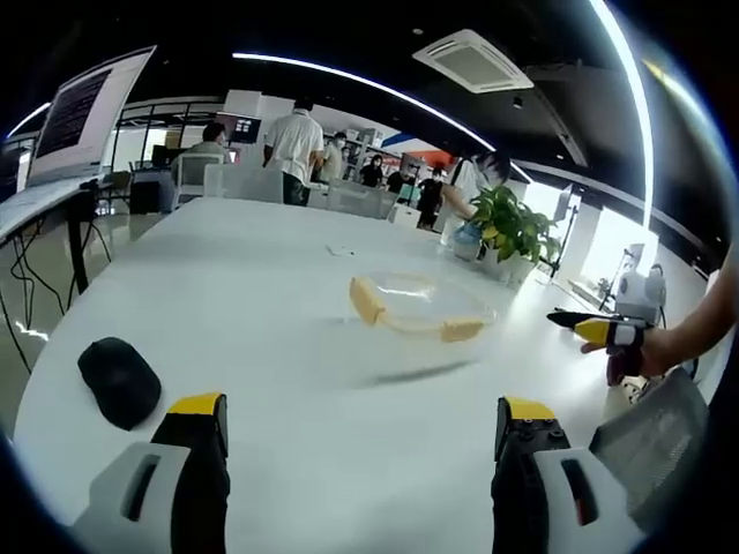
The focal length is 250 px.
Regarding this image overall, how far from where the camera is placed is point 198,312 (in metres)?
0.237

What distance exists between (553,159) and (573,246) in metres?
1.893

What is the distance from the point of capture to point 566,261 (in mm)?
3872

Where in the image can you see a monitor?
(83, 110)

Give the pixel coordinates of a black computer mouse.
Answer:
(118,381)

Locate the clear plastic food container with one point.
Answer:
(418,309)

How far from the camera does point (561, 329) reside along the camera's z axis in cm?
52.0

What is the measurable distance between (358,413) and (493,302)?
1.600 feet

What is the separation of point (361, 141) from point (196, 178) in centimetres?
470.9

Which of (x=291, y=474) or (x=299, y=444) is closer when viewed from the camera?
(x=291, y=474)

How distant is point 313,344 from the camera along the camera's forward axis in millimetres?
256

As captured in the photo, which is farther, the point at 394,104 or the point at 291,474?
the point at 394,104

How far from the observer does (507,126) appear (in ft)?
10.972

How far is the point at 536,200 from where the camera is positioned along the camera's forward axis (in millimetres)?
4665

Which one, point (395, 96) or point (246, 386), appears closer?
point (246, 386)

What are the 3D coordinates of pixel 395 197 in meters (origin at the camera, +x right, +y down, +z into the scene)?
(0.329, -0.969, 2.557)

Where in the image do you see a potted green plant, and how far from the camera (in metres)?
[510, 225], 0.700 metres

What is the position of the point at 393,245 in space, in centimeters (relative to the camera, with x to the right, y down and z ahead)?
(8.9, -13.2, 78.2)

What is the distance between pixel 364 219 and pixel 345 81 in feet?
14.496

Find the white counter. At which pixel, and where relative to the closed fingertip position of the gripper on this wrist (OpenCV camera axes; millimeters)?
(266, 289), offset (-140, -46, 207)

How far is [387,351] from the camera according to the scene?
0.278m

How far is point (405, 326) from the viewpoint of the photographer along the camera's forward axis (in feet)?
0.668
